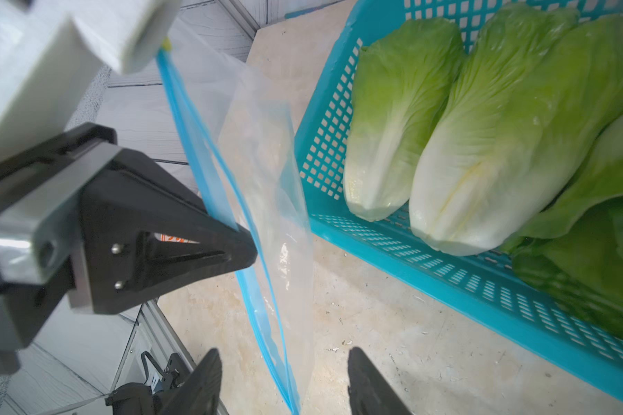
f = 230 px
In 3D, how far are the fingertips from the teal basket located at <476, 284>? Approx. 16.6 cm
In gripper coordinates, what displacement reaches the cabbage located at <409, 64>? Right by 10.5 cm, then up by 11.1 cm, then forward by 17.5 cm
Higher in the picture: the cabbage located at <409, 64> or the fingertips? The cabbage located at <409, 64>
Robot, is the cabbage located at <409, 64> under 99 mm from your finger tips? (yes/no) No
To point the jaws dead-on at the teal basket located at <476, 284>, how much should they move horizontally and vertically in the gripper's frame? Right by 14.4 cm, then down by 3.2 cm
